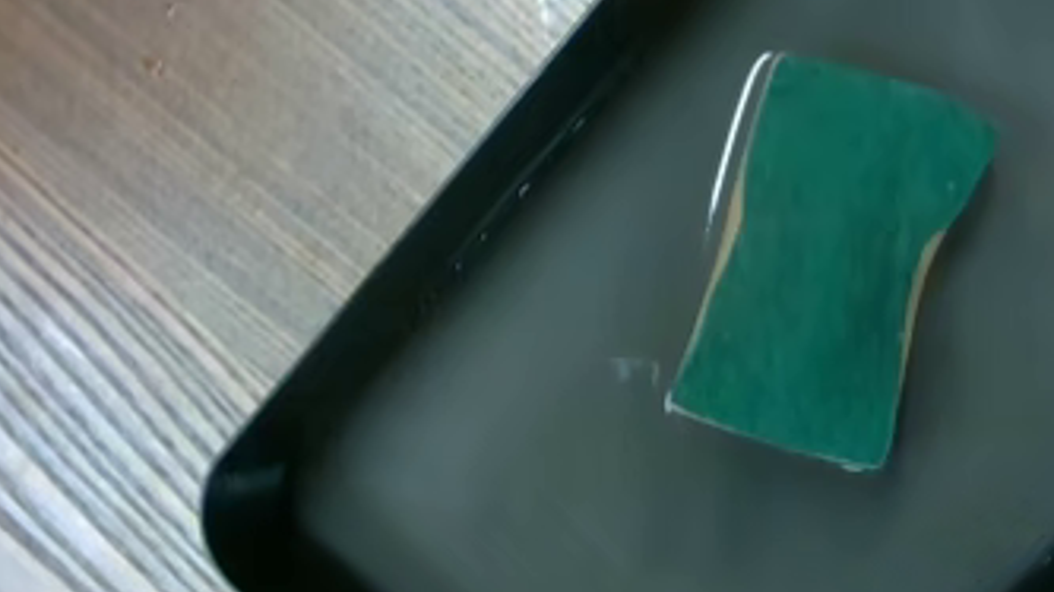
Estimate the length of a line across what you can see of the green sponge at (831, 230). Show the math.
Physical size ≈ 9.0 cm
Edge pixels: (761, 441), (882, 78)
Size in the image = √((882 - 761)² + (441 - 78)²) = 383 px
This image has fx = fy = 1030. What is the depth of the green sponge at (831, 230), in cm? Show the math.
Distance from the camera = focal length × physical size / size in the image = 1030 × 9.0 / 383 = 24.2 cm
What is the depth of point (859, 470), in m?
0.278
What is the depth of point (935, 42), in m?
0.261
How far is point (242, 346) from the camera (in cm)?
29.2
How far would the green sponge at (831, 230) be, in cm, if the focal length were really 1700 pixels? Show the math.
Distance from the camera = focal length × physical size / size in the image = 1700 × 9.0 / 383 = 39.9 cm
